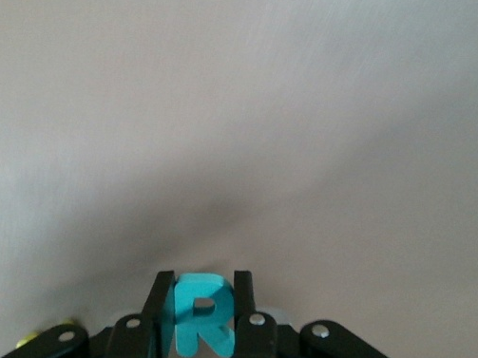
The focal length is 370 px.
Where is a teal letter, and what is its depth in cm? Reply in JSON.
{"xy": [195, 322], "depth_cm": 15.3}
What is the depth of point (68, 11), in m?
0.179
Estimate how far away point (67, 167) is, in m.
0.189
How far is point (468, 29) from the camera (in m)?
0.176
